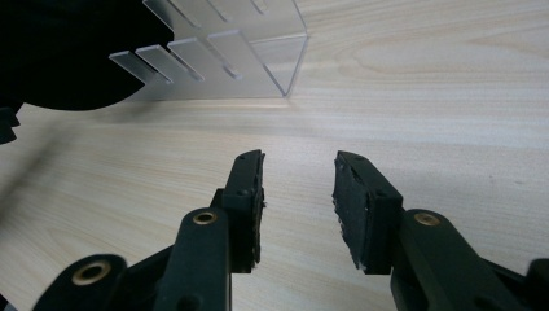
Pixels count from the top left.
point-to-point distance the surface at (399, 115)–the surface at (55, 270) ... 31.8 centimeters
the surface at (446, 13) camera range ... 18.4 centimeters
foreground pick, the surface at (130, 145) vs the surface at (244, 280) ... The surface at (244, 280)
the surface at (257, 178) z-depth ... 8.7 centimeters
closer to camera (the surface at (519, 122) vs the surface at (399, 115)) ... The surface at (519, 122)
